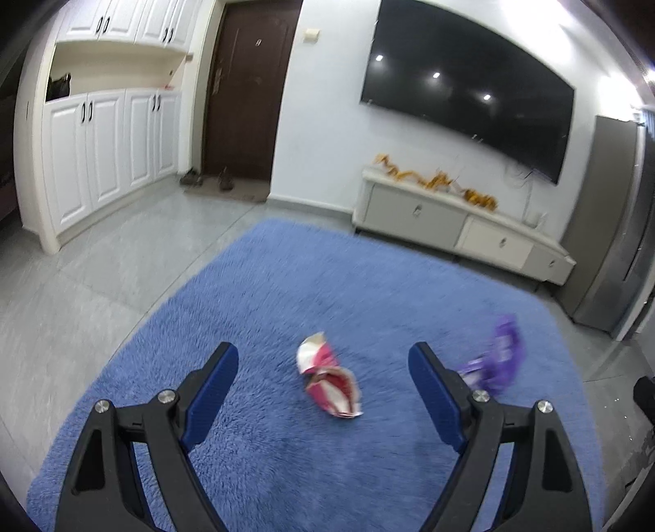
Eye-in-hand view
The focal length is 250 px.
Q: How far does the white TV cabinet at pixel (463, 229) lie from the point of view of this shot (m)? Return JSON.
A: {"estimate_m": 1.32}
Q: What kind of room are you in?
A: I'm in what looks like a home living room.
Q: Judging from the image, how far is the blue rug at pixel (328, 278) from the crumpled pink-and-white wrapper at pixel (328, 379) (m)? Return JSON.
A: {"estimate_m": 0.16}
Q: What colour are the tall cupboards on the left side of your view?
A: White
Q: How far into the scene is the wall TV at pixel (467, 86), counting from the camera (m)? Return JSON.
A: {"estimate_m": 1.01}
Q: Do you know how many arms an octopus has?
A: Eight arms
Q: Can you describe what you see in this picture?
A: I see a living room with crumpled wrappers on a rug in front of my two black grippers, with a wall-mounted TV, a low console, white cupboards and a door behind.
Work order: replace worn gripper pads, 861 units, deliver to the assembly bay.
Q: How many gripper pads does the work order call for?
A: 861 units
